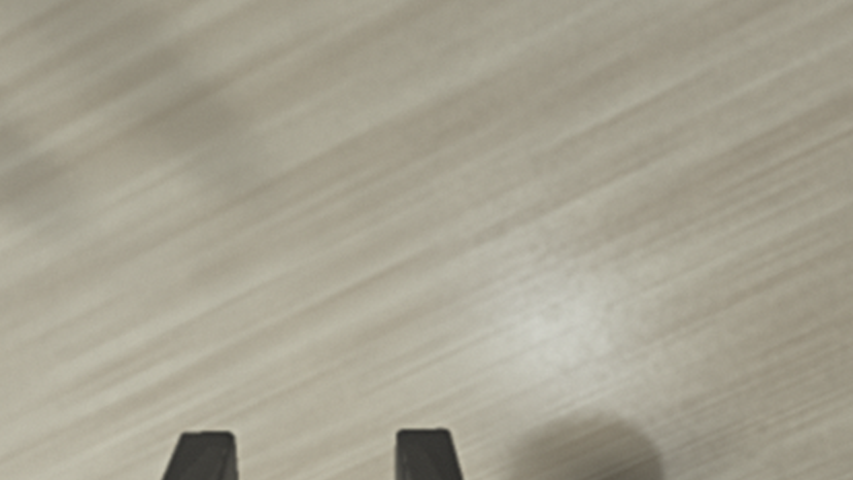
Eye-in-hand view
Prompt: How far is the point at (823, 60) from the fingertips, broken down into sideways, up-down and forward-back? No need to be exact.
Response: 10 centimetres right; 6 centimetres up; 4 centimetres forward

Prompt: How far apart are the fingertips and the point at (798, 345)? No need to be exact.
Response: 14 centimetres

